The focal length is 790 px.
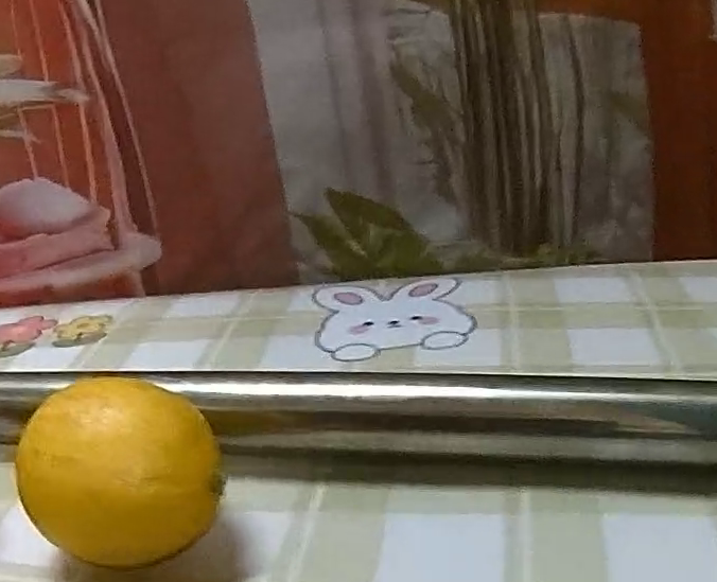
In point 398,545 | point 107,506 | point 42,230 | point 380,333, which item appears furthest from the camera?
point 42,230

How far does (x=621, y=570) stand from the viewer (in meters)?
0.201

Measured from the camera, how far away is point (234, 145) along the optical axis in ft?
1.961

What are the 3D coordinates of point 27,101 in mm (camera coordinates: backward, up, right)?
(-583, 159, -253)

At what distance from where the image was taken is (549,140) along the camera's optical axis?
0.573m

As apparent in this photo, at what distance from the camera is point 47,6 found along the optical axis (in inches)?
21.67

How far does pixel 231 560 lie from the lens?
220 mm

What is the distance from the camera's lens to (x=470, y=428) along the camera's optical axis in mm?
240

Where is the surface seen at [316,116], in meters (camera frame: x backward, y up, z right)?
(-0.585, 0.130, -0.027)

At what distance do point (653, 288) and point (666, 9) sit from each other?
0.271m

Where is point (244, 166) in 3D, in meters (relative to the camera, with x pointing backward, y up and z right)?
(-0.604, 0.096, -0.085)

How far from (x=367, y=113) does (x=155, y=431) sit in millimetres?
416

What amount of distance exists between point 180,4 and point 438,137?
0.689 ft

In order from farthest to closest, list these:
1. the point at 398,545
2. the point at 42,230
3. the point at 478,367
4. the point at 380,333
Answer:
the point at 42,230 → the point at 380,333 → the point at 478,367 → the point at 398,545

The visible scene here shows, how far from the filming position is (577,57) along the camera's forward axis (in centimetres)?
54.6

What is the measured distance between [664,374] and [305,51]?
1.218 ft

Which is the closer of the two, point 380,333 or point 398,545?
point 398,545

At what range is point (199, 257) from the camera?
0.637 metres

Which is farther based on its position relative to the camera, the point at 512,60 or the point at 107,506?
the point at 512,60

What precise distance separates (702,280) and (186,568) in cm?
28.8

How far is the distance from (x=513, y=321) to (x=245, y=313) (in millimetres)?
131

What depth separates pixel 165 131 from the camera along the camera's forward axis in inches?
23.44

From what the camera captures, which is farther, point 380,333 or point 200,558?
point 380,333
